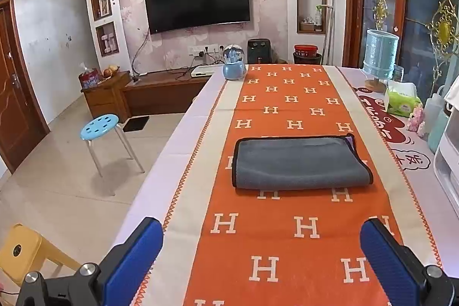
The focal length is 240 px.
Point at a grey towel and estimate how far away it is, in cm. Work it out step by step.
Location: (322, 162)
Endpoints: (232, 165), (361, 160)
Span in the image = √((361 - 232)² + (165 - 160)²) = 129 px
True span ≈ 29.3 cm
Distance = focal length · true span / span in the image = 240 · 29.3 / 129 = 54.5 cm
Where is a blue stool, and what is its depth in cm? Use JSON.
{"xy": [103, 124], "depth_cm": 135.2}
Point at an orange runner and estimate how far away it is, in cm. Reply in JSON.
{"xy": [282, 283], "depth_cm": 32.4}
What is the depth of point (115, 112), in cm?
224.3
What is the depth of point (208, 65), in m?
2.39
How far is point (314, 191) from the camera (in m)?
0.47
